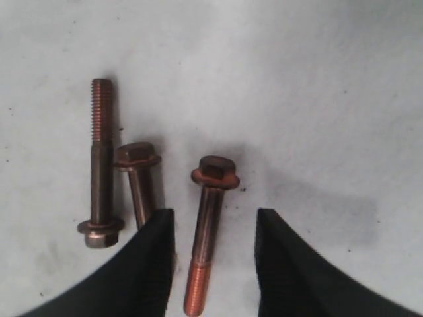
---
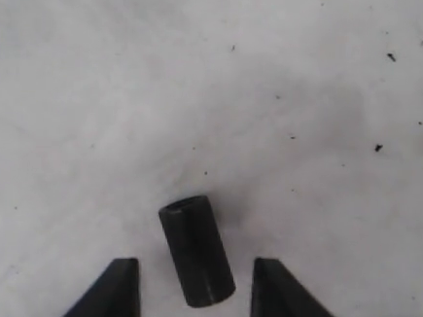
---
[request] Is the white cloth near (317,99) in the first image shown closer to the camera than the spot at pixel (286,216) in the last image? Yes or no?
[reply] yes
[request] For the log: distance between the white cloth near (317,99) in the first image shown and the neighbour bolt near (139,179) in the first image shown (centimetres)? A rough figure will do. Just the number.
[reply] 8
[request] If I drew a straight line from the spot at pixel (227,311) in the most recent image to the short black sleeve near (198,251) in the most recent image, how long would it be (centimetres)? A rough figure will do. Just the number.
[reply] 3
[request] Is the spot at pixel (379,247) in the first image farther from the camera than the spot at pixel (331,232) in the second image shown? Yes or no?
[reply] no
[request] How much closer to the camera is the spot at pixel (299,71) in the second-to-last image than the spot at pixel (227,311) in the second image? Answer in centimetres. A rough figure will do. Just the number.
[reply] 4
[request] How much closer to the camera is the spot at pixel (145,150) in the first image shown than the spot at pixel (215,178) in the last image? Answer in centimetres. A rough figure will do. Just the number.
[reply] 3
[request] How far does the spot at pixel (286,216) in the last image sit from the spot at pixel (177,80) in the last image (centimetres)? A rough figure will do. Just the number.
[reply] 6
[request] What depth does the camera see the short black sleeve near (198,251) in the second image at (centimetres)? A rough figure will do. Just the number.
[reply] 16
